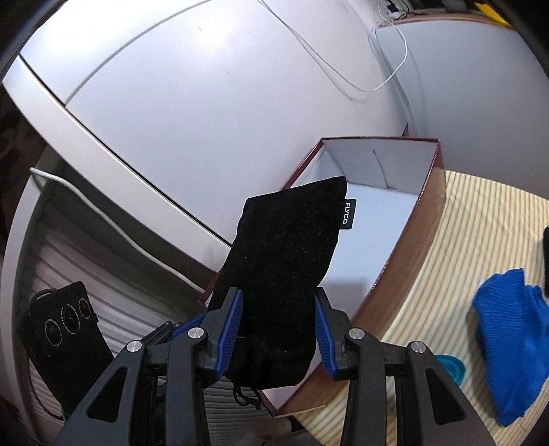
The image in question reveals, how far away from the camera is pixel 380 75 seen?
0.369 meters

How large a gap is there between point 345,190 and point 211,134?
175mm

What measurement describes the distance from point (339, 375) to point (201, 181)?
9.18 inches

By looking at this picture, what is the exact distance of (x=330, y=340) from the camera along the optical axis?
2.82 inches

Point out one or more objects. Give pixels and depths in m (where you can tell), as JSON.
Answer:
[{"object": "red-walled box", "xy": [408, 240], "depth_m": 0.146}, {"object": "striped table", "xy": [480, 220]}]

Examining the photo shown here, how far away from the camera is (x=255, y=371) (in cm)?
10.6

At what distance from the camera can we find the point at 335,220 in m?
0.123

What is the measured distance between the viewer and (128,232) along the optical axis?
0.675ft

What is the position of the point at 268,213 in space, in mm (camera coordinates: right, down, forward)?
(-5, -16, 144)

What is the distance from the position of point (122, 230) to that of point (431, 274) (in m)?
0.360

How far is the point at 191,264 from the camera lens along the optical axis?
25.0cm

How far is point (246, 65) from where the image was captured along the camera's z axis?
211mm

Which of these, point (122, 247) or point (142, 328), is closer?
point (122, 247)

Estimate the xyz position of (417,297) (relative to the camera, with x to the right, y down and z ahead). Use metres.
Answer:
(0.155, 0.065, 0.188)

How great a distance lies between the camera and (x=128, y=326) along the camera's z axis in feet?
1.092

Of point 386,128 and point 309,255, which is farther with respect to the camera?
point 386,128

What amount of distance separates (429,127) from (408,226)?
1.927 feet
